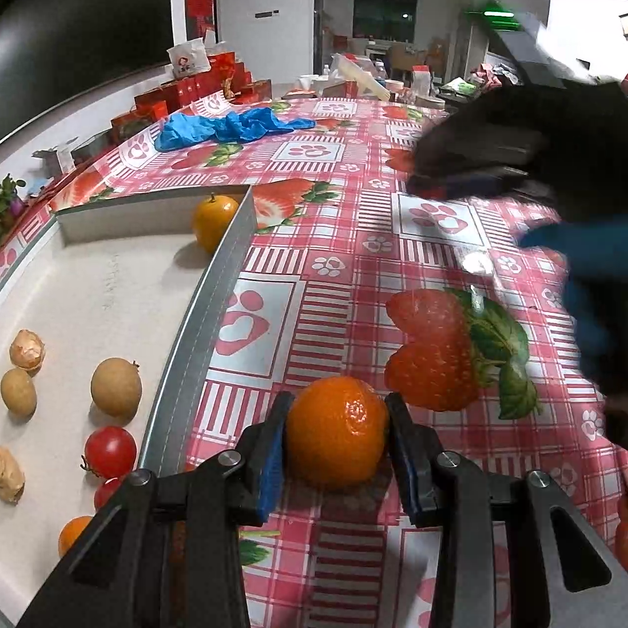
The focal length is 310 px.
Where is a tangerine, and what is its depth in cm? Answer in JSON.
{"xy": [336, 423], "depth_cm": 9.3}
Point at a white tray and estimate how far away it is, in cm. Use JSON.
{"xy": [100, 291], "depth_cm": 16.3}
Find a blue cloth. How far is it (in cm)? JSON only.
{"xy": [185, 130], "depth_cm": 33.2}
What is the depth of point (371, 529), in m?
0.097
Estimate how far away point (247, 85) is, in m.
2.016
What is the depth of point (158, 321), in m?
0.149
